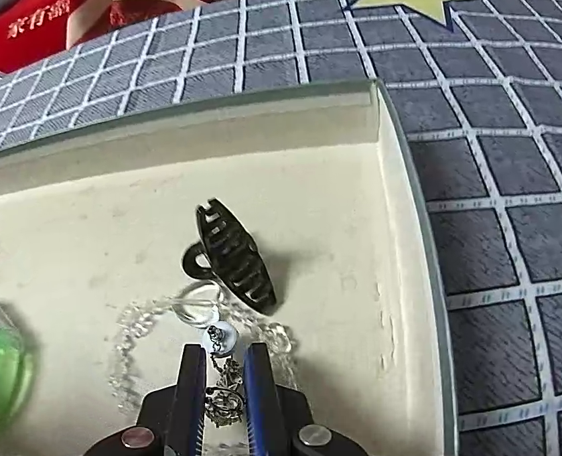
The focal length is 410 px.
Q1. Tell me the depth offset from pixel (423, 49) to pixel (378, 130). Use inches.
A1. -2.2 inches

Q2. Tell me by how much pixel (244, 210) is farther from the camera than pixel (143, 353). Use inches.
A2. 1.3 inches

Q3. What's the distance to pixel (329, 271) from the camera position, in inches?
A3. 6.1 inches

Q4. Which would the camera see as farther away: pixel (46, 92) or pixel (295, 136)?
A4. pixel (46, 92)

